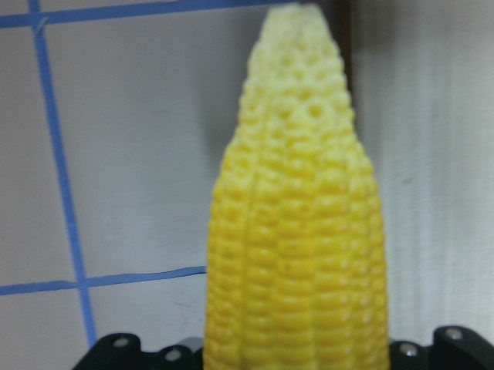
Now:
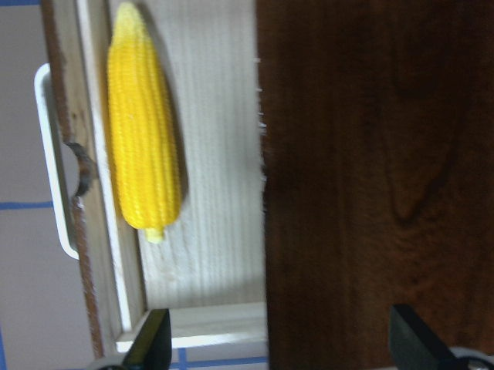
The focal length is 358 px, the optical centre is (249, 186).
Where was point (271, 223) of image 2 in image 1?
out of view
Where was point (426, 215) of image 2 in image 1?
out of view
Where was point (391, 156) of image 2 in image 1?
out of view
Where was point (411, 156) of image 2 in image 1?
out of view
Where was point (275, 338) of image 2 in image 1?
out of view
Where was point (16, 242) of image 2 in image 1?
[136, 321]
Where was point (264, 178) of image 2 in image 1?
out of view
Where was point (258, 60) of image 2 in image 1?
out of view
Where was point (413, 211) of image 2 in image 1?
out of view
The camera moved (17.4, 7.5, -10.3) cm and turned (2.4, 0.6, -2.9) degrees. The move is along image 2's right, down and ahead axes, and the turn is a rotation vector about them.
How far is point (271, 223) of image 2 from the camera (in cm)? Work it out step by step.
Same point in image 1: out of view, so can't triangulate
Depth by eye ~ 25.0 cm
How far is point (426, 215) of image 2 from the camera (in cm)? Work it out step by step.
Same point in image 1: out of view, so can't triangulate
Depth by eye ~ 25.4 cm
